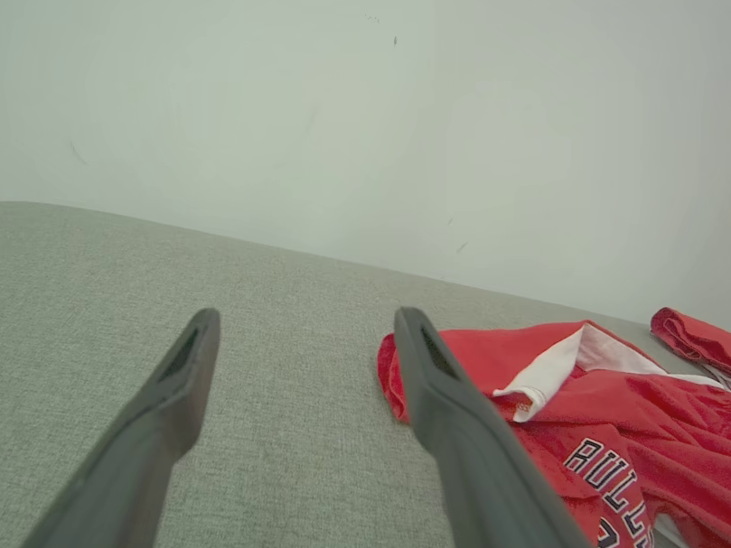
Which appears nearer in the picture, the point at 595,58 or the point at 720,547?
the point at 720,547

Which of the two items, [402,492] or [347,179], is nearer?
[402,492]

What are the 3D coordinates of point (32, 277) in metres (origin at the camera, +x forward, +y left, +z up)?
(0.286, 0.239, -0.002)

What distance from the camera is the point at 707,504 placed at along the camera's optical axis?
0.795ft

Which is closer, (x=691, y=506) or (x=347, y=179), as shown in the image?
(x=691, y=506)

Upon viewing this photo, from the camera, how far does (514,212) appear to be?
66.2 cm

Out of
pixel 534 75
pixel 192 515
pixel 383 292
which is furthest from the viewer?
pixel 534 75

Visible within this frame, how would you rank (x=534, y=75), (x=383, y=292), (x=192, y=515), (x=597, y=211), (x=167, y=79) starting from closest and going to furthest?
(x=192, y=515) → (x=383, y=292) → (x=167, y=79) → (x=534, y=75) → (x=597, y=211)

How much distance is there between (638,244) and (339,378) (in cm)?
60.6

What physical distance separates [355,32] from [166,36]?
229 millimetres

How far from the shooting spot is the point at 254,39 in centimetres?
52.1

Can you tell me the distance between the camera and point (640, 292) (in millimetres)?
745

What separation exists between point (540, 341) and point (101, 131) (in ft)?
1.829

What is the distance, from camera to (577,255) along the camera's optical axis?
2.306 ft

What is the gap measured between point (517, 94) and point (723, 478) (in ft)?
1.579

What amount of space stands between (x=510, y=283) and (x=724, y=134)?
1.117 ft

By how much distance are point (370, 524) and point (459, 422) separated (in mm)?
156

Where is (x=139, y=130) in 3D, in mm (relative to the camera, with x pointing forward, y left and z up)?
(539, 294, 188)

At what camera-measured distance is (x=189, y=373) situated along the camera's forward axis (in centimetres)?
8.2

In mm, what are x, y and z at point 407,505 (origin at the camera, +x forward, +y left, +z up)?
(219, -20, -113)

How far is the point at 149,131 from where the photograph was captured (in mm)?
542

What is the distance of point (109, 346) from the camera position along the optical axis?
24.5 cm

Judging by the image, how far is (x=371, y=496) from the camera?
8.56 inches
